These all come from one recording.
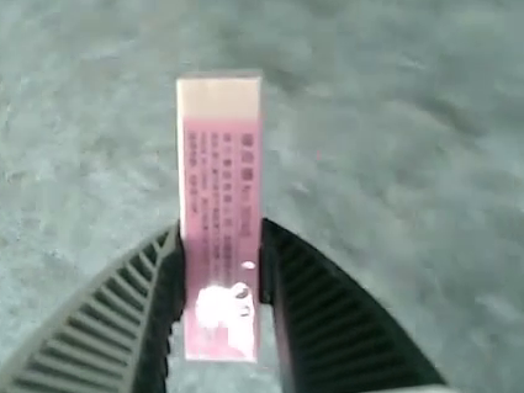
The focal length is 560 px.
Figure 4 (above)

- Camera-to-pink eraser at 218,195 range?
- 4.7 inches.
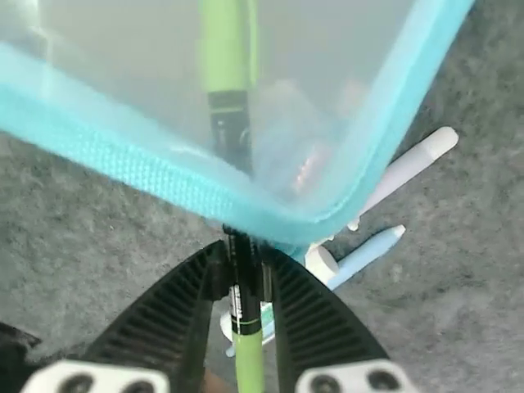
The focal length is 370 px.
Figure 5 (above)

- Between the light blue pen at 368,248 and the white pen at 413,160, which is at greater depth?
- The light blue pen.
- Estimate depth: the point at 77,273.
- 9.1 inches.
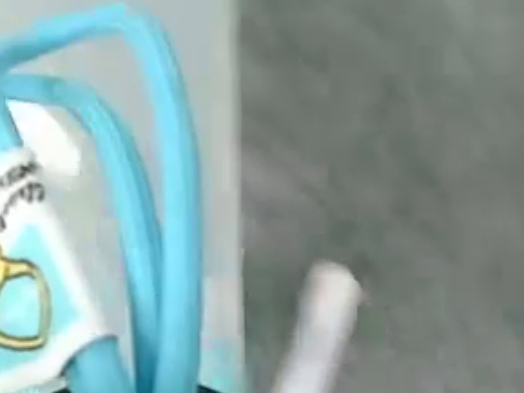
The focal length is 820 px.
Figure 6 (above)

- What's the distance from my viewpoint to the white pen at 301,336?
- 8.4 inches.
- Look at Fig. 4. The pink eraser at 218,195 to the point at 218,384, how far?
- 6.6 inches.
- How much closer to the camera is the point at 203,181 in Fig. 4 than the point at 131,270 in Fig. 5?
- 4.3 inches.
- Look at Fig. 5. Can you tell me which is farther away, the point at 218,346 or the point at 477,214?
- The point at 218,346.
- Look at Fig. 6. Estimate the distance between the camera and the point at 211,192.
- 8.7 inches.
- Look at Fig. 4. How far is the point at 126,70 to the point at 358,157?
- 3.8 inches.
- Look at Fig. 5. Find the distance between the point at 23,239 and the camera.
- 8.6 inches.
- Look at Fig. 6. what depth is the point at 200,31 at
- 8.9 inches.
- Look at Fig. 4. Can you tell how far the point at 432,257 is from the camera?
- 9.1 inches.
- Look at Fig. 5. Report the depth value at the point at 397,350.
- 10.0 inches.
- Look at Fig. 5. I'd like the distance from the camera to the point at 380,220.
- 8.2 inches.
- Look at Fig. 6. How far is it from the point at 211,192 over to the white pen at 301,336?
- 1.8 inches.
